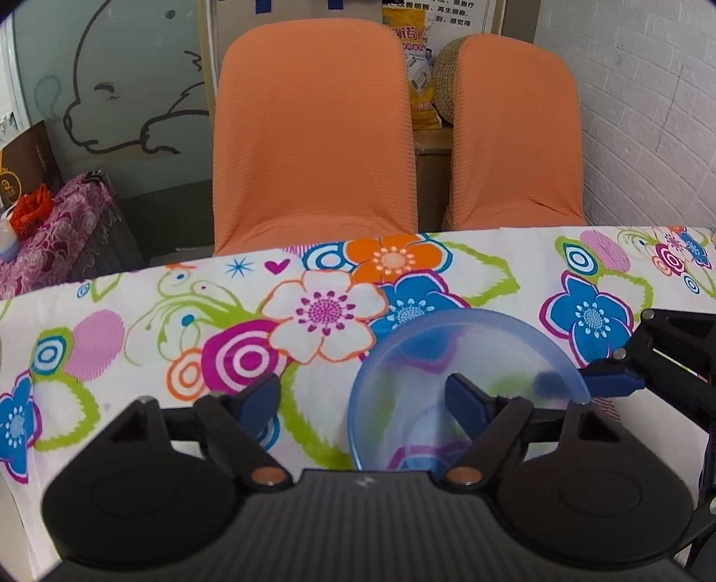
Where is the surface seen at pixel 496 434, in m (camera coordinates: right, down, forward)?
(0.033, 0.035, 0.076)

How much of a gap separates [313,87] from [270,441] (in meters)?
0.562

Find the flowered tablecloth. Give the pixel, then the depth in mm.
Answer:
(133, 322), 181 mm

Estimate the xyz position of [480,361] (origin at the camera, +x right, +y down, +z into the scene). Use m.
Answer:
(0.051, 0.029, 0.145)

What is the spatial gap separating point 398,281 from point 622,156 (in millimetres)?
882

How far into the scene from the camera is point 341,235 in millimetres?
611

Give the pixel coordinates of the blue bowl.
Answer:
(418, 399)

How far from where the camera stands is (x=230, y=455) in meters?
0.065

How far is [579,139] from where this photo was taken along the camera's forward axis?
25.51 inches

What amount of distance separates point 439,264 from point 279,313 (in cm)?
11.1

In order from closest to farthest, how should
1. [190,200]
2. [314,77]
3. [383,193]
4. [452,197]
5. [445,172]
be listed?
[314,77] → [383,193] → [452,197] → [445,172] → [190,200]

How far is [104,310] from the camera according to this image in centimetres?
18.4

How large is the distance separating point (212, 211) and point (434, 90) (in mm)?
928

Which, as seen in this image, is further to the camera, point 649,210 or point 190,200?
point 190,200

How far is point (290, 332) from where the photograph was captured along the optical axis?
18.4 centimetres

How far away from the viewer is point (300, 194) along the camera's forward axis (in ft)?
1.988

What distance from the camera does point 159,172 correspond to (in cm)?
100.7

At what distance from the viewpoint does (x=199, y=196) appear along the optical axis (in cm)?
112.0

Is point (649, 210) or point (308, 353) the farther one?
point (649, 210)
